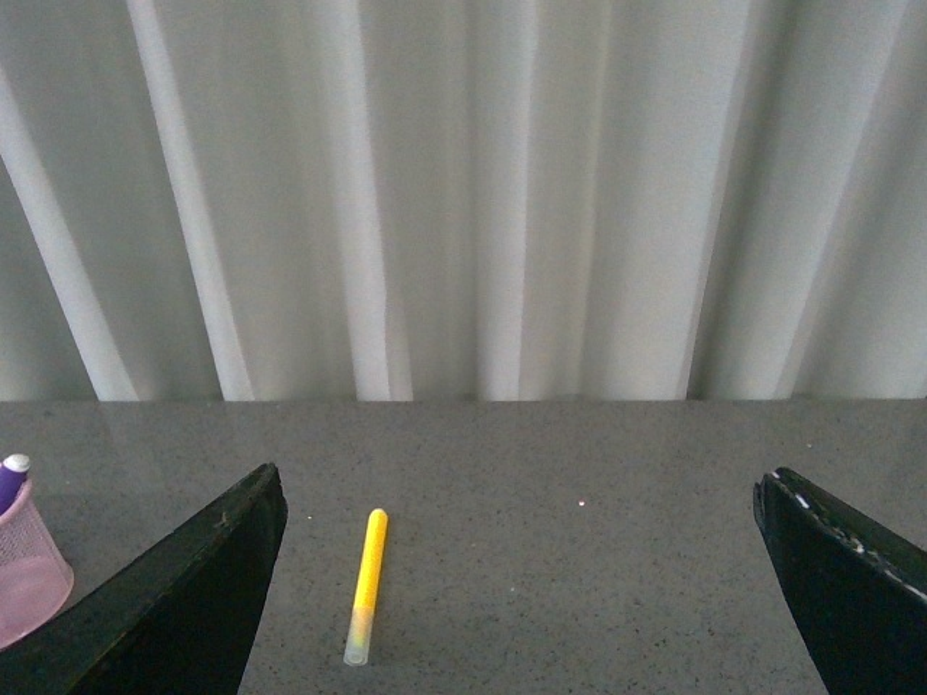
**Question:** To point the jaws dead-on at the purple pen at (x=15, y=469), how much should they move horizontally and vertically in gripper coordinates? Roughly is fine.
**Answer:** It's 32 centimetres to the left and 20 centimetres down in the gripper's frame.

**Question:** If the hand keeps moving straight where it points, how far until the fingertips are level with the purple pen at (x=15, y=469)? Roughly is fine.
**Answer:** 22 centimetres or so.

